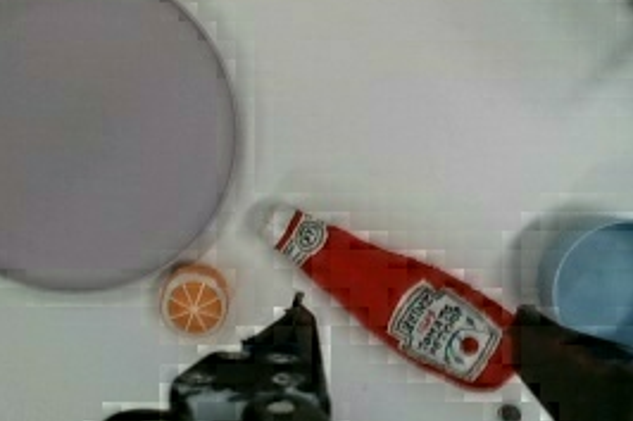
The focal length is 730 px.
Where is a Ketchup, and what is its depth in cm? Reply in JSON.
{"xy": [391, 298], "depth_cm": 53.3}
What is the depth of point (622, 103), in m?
0.567
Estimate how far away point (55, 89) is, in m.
0.550
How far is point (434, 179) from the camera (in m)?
0.562
